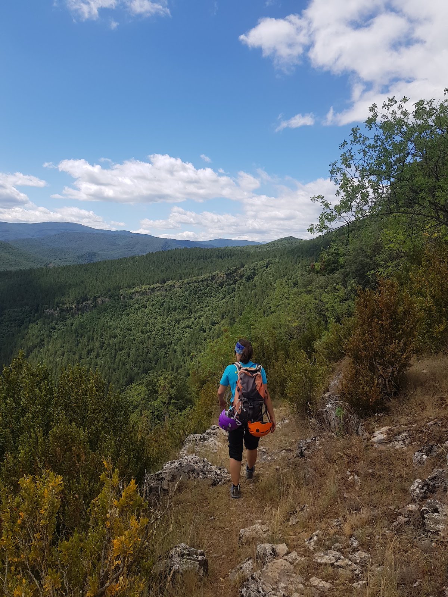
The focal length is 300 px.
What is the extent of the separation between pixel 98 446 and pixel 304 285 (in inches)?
1285

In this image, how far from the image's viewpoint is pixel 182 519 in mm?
3848

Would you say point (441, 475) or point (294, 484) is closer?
point (441, 475)

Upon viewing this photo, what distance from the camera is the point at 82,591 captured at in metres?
2.02

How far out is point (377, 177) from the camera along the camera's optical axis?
8.38 m

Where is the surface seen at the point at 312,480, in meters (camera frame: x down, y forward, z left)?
(2.52, 4.13, -1.23)

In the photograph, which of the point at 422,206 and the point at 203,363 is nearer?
the point at 422,206

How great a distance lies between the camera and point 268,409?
14.2 ft

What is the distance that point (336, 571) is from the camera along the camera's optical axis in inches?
102

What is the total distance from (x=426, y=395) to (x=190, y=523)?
13.3ft

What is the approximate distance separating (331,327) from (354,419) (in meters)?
7.90

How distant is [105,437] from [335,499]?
335cm

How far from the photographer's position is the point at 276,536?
3301 mm

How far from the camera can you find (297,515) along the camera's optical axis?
3578 mm

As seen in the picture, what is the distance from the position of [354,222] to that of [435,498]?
292 inches

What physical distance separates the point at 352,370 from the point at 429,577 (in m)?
3.29

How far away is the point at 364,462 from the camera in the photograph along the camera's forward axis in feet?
13.0

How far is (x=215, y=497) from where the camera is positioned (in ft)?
14.7

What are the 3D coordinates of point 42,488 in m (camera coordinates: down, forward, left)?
(1.38, 2.16, 1.32)

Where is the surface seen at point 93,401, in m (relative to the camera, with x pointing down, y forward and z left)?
(1.87, 5.39, 2.36)

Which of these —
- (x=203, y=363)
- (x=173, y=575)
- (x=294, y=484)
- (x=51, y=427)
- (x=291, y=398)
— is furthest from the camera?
(x=203, y=363)

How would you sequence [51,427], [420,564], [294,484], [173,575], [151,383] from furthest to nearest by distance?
[151,383] → [51,427] → [294,484] → [173,575] → [420,564]
